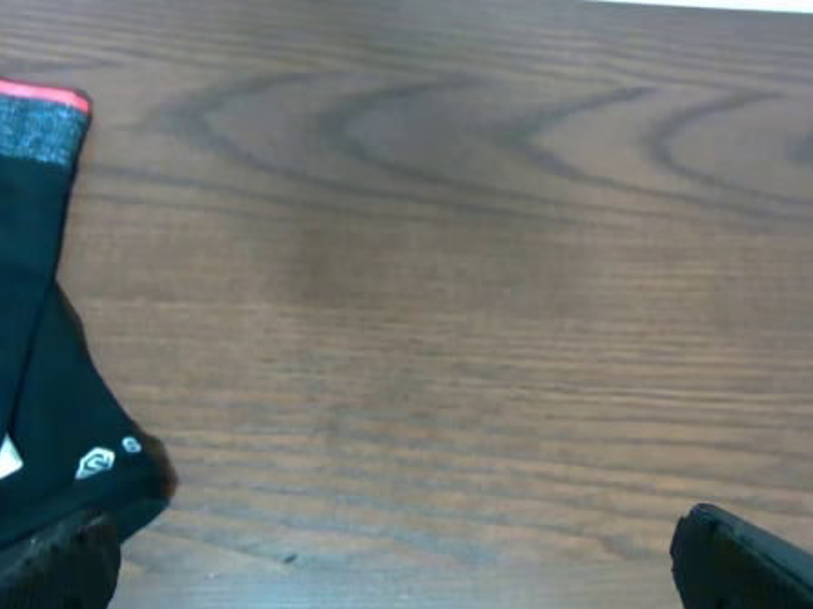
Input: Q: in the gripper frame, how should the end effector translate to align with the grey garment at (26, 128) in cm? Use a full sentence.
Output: The gripper is lined up with the grey garment at (26, 128) once it moves 20.7 cm to the left and 2.9 cm up.
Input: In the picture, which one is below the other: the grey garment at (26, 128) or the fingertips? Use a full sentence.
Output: The fingertips appear below the grey garment at (26, 128) in the picture.
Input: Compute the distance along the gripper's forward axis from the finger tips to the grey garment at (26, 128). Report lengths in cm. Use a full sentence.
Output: Only counting the approach direction, the grey garment at (26, 128) is forward of the fingertip plane by 27.0 cm.
